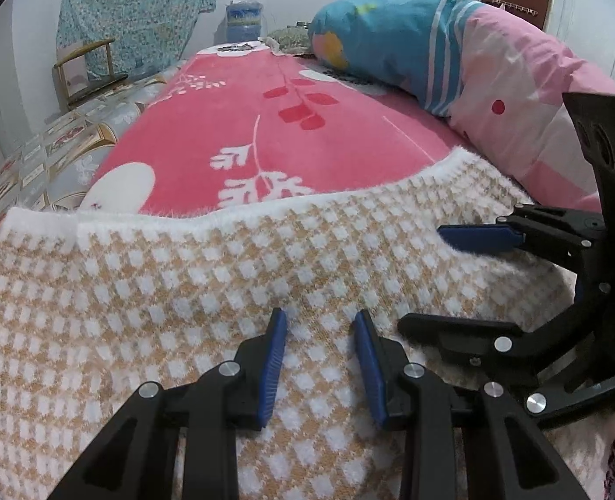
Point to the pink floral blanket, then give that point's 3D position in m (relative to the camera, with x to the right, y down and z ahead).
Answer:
(237, 128), at (-0.073, -0.125, 0.252)

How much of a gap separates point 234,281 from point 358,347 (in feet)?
0.20

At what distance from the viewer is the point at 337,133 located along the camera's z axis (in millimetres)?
262

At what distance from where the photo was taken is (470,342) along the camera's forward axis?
9.1 centimetres

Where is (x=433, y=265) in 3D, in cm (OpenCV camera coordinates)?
(6.9, 0.8, 13.7)

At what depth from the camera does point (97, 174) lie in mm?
204

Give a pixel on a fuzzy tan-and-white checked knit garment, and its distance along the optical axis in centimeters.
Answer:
[193,312], 10.7 centimeters

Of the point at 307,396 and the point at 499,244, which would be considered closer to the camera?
the point at 307,396

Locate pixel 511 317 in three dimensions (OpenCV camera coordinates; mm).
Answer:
(113, 36, 114)

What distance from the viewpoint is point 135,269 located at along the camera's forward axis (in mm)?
106

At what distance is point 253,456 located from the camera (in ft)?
0.25

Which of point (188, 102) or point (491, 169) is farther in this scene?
point (188, 102)

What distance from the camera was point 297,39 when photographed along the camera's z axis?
0.64m

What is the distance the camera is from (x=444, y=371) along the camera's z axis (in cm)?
10.2

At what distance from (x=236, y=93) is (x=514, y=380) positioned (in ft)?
1.41

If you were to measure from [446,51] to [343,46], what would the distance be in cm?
25.4

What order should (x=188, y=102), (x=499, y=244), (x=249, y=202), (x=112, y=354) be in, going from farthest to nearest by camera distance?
(x=188, y=102) > (x=249, y=202) > (x=499, y=244) > (x=112, y=354)

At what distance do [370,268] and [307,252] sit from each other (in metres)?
0.03

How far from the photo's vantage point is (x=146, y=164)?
20.4 centimetres
